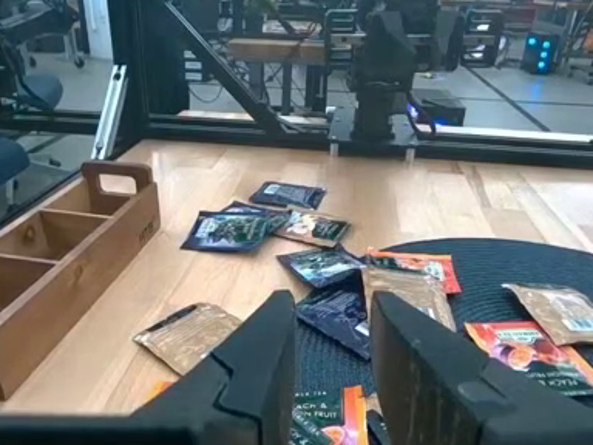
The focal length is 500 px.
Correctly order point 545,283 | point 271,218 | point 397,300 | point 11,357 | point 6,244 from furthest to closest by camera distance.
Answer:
point 271,218 → point 545,283 → point 6,244 → point 11,357 → point 397,300

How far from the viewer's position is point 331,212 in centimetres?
54.6

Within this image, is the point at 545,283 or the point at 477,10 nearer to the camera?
the point at 545,283

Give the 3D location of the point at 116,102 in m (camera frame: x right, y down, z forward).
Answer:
(-0.256, -0.169, 0.705)

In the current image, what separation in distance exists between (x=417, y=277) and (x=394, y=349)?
330mm

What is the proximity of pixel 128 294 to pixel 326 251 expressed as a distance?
0.589ft

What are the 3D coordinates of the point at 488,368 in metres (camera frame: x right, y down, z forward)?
(0.027, 0.021, 0.071)

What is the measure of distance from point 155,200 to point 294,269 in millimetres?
157

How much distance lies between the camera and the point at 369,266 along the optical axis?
418 mm

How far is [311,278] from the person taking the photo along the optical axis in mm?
411

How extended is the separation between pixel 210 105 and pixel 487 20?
1.466ft

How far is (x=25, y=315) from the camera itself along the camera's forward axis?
0.973ft

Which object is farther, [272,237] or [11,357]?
[272,237]

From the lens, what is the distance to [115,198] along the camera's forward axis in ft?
1.59

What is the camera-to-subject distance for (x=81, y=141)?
2.649 feet

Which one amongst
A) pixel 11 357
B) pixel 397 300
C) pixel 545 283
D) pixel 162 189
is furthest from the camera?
pixel 162 189

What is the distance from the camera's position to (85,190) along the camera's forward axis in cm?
47.9

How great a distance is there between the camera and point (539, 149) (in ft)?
2.40

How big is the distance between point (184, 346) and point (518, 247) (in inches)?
12.95

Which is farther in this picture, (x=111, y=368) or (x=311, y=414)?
(x=111, y=368)

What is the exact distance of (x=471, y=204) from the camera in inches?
22.77

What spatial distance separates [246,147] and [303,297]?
39.4 cm

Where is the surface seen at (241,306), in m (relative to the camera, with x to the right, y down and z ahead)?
(-0.042, 0.065, 0.381)
